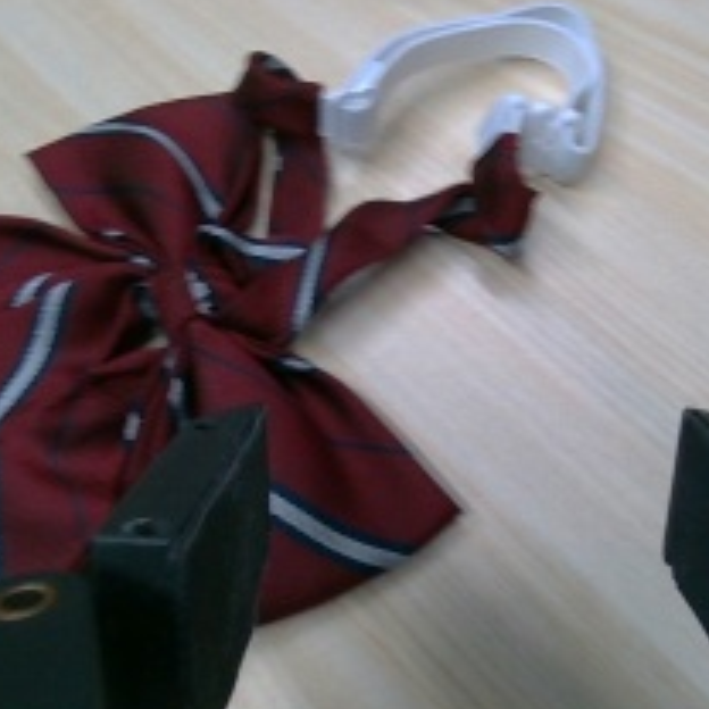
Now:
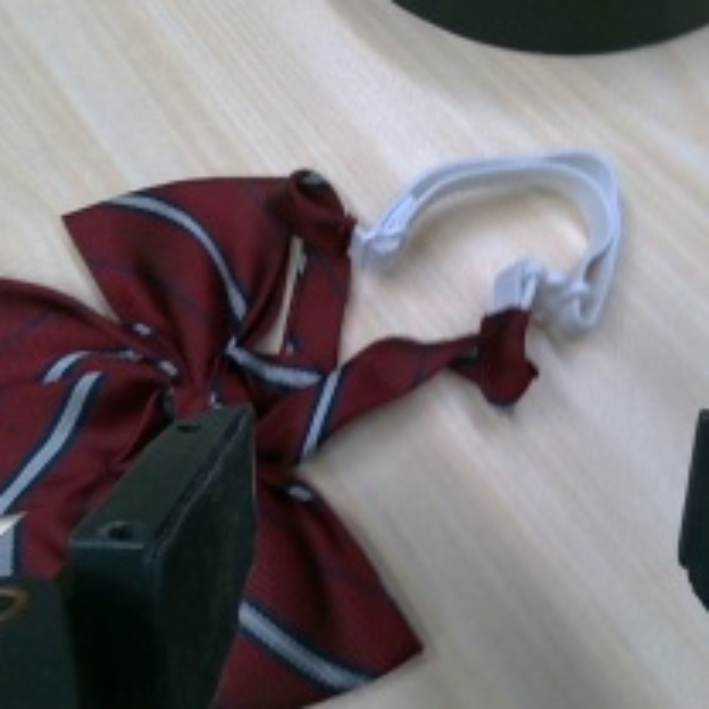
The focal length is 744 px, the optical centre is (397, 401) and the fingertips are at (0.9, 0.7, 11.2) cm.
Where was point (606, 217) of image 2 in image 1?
[584, 59]
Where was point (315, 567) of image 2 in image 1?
[325, 441]
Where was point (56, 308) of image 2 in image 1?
[23, 236]
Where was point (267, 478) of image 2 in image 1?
[260, 353]
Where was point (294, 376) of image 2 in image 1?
[277, 251]
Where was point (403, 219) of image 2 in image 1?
[371, 80]
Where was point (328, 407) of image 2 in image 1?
[317, 276]
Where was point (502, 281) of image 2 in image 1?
[484, 124]
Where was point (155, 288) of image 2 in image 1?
[124, 196]
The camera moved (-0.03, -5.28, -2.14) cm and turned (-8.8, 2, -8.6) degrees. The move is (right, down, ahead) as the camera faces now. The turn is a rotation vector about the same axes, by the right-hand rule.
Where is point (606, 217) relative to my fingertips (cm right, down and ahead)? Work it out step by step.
Match in image 1: (584, 59)
Lens distortion: small
Without the rotation = (584, 59) rotated by (8.8, -2, 8.6) degrees = (633, -53)
Shift in y = -53 - 217 = -270 px
Pixels from centre = -53 - 401 = -454 px
Depth = (focal length * move down - pixels from centre * move ahead) / shift = (744 * (-5.28) - (-454) * (-2.14)) / (-270) = (-3928.32 - 971.56) / (-270) = -4899.88 / (-270) = 18.1 cm
Right of the camera = (x - centre x) * depth / focal length = (606 - 397) * 18.1 / 744 = 5.1 cm
Down from the camera = (y - centre y) * depth / focal length = (217 - 401) * 18.1 / 744 = -4.5 cm
Offset = (right, down, depth) - fingertips = (5.1, -4.5, 18.1) - (0.9, 0.7, 11.2) = (4.2, -5.2, 6.9) cm
Between the fingers? no
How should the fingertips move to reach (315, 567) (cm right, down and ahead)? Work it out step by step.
Match in image 1: (325, 441)
Lens distortion: small
Without the rotation = (325, 441) rotated by (8.8, -2, 8.6) degrees = (302, 313)
Shift in y = 313 - 567 = -254 px
Pixels from centre = 313 - 401 = -88 px
Depth = (focal length * move down - pixels from centre * move ahead) / shift = (744 * (-5.28) - (-88) * (-2.14)) / (-254) = (-3928.32 - 188.32) / (-254) = -4116.64 / (-254) = 16.2 cm
Right of the camera = (x - centre x) * depth / focal length = (315 - 397) * 16.2 / 744 = -1.8 cm
Down from the camera = (y - centre y) * depth / focal length = (567 - 401) * 16.2 / 744 = 3.6 cm
Offset = (right, down, depth) - fingertips = (-1.8, 3.6, 16.2) - (0.9, 0.7, 11.2) = (-2.7, 2.9, 5.0) cm
Between the fingers? no
